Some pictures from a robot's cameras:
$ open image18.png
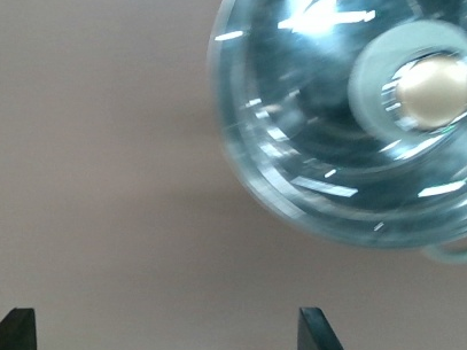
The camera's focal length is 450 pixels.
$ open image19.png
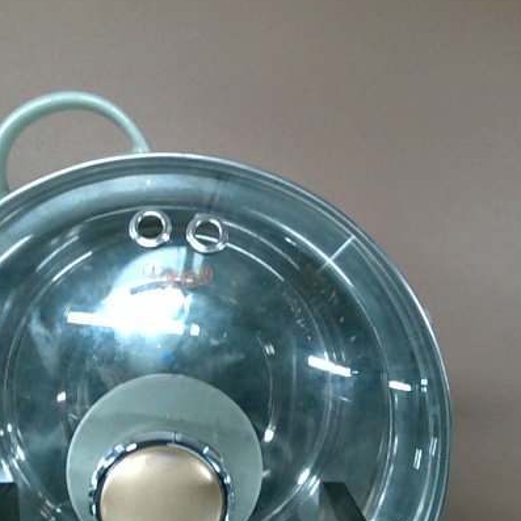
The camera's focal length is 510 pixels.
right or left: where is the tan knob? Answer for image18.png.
Right
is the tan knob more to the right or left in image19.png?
Left
